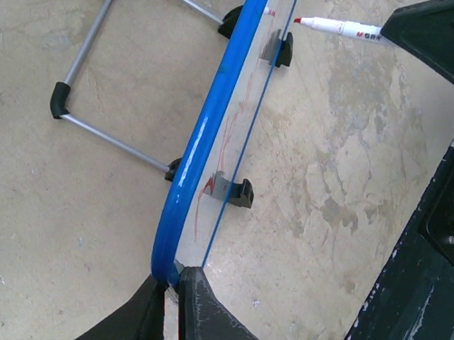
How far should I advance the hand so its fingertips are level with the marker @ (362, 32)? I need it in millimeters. 166 millimeters
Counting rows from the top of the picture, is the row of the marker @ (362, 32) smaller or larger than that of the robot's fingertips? smaller
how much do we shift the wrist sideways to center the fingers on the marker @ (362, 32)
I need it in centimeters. 11.2 centimeters right
